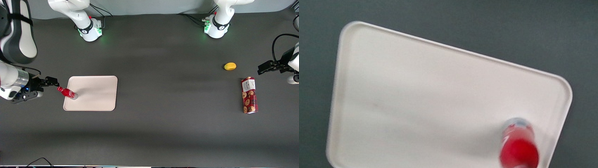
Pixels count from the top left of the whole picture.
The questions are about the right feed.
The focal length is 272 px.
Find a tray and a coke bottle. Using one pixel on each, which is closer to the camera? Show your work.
Tray: at (416, 126), depth ≈ 46.4 cm
Coke bottle: at (520, 154), depth ≈ 32.6 cm
Compare the depths: 32.6 < 46.4
Closer to the camera: coke bottle
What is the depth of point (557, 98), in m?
0.431
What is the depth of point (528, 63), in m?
0.422
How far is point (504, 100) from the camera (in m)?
0.439
